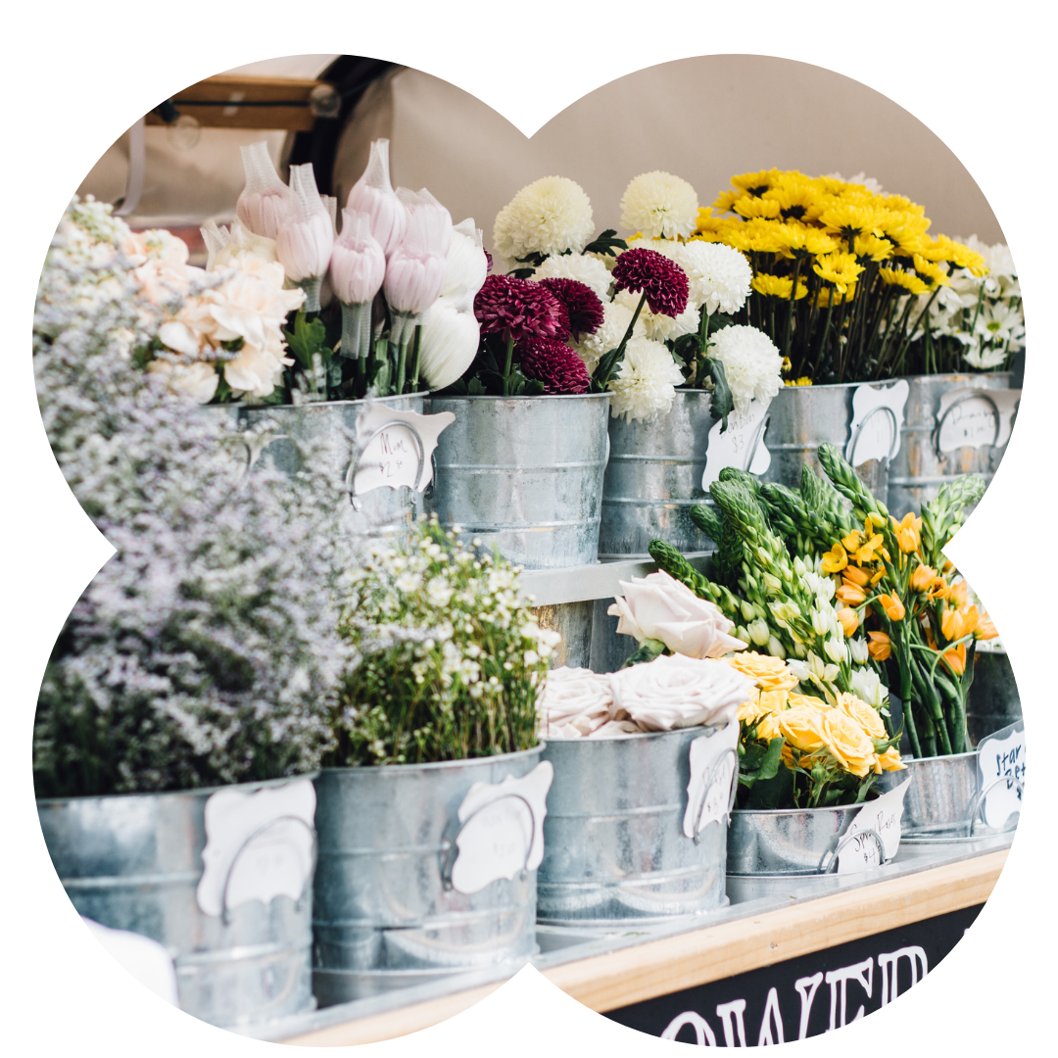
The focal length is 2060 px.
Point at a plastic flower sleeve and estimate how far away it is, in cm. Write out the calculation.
Position in the image: (262, 193)
Opposite edges: (256, 143), (265, 237)
Size in the image = √((265 − 256)² + (237 − 143)²) = 94 px
Physical size ≈ 7.3 cm
Depth = focal length × physical size / size in the image = 2060 × 7.3 / 94 = 160.0 cm
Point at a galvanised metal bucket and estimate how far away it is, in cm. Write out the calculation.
Position in the image: (164, 907)
Opposite edges: (48, 798), (312, 1008)
Size in the image = √((312 − 48)² + (1008 − 798)²) = 337 px
Physical size ≈ 24.0 cm
Depth = focal length × physical size / size in the image = 2060 × 24.0 / 337 = 146.7 cm
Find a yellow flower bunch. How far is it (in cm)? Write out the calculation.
Position in the image: (835, 268)
Opposite edges: (716, 199), (920, 319)
Size in the image = √((920 − 716)² + (319 − 199)²) = 237 px
Physical size ≈ 23.6 cm
Depth = focal length × physical size / size in the image = 2060 × 23.6 / 237 = 205.1 cm
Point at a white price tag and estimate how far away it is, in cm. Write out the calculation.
Position in the image: (257, 845)
Opposite edges: (204, 913), (309, 780)
Size in the image = √((309 − 204)² + (913 − 780)²) = 169 px
Physical size ≈ 12.3 cm
Depth = focal length × physical size / size in the image = 2060 × 12.3 / 169 = 149.9 cm
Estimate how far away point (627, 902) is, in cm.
168.7
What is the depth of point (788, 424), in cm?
204.1
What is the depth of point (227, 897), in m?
1.479
